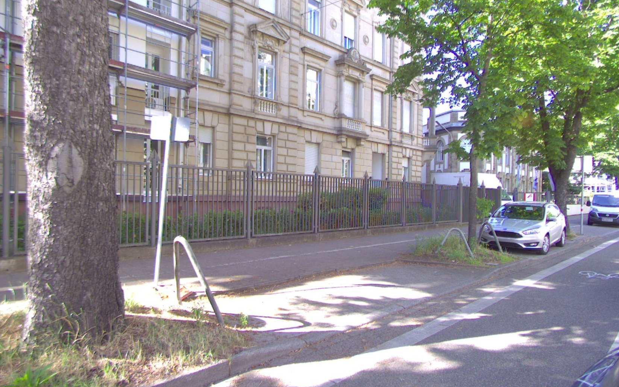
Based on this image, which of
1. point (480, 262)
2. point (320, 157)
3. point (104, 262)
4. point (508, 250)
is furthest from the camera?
point (320, 157)

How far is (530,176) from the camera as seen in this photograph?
46153 millimetres

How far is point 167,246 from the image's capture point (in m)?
7.99

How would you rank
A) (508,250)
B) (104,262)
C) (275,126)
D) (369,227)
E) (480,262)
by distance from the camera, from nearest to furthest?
1. (104,262)
2. (480,262)
3. (508,250)
4. (369,227)
5. (275,126)

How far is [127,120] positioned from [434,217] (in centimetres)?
1314

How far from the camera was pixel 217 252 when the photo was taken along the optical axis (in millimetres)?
8463

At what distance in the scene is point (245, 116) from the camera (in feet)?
54.0

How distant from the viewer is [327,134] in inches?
807

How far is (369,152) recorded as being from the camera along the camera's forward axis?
23233 millimetres

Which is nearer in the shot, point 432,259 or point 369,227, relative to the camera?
point 432,259

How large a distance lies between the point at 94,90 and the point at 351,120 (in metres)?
19.4

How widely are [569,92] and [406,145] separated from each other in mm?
11540

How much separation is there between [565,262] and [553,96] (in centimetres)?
920

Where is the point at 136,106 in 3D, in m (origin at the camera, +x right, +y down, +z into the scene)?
(-6.28, -3.04, 13.19)

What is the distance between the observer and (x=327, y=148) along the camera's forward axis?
67.2ft

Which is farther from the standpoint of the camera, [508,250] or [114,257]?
[508,250]

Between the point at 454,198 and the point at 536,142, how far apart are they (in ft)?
13.3

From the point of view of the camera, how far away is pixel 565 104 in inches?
625

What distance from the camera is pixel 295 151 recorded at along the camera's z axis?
1854cm

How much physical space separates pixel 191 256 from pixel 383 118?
19075 mm

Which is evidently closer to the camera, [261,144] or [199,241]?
[199,241]

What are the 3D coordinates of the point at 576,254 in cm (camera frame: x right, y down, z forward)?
(753, 167, 1096)

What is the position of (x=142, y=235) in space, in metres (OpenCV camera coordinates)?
(-3.78, 0.92, 8.24)
